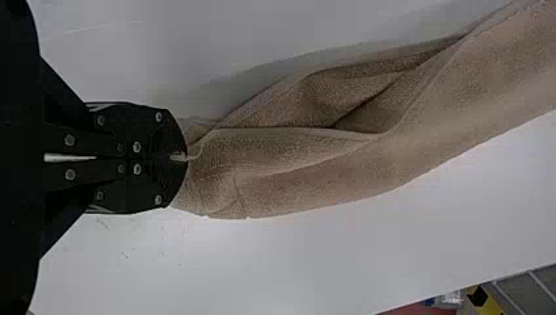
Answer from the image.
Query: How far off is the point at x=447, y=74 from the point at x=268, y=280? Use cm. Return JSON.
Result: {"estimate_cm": 30.9}
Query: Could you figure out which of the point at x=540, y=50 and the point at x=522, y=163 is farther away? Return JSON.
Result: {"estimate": "point at x=522, y=163"}
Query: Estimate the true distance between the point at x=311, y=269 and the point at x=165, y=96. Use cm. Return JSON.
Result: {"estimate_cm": 27.7}
